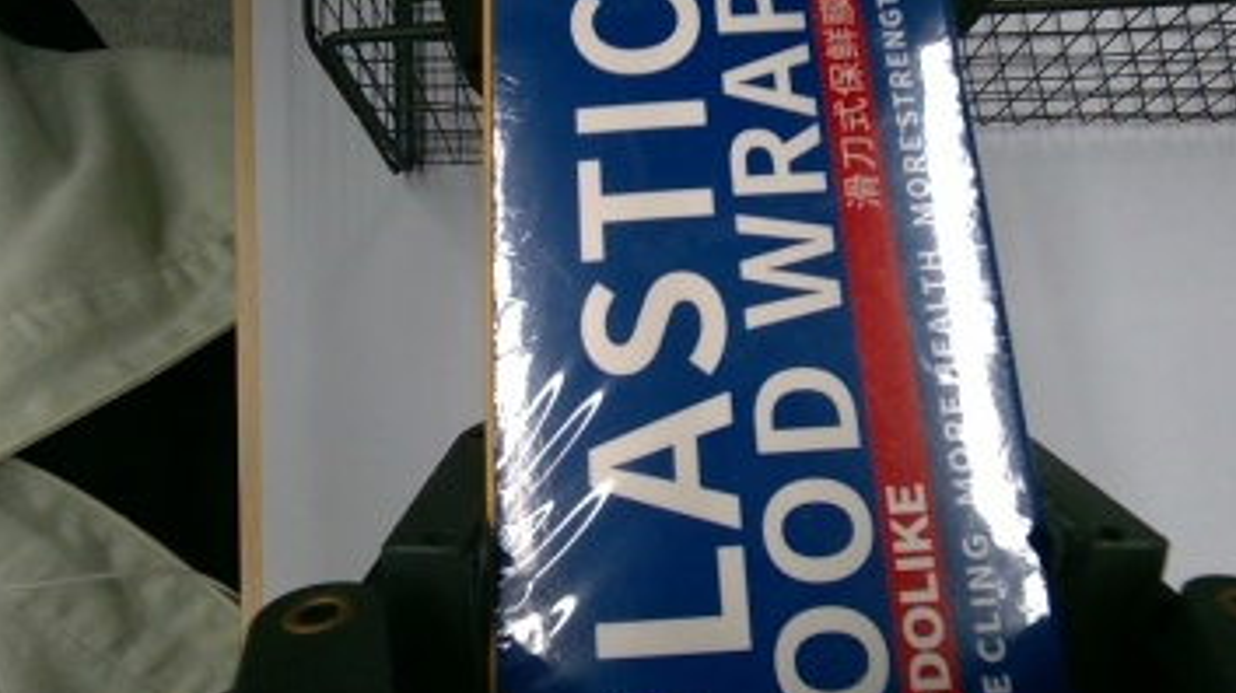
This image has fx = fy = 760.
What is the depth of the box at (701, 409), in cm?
7.3
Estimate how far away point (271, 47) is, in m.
0.287
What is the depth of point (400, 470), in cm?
26.3
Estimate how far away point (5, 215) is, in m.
0.272
